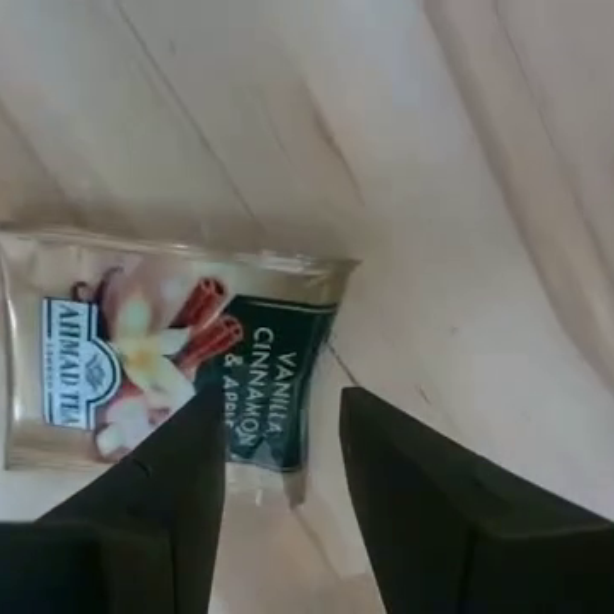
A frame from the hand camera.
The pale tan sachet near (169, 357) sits 3.0 cm from the gripper's fingertips.
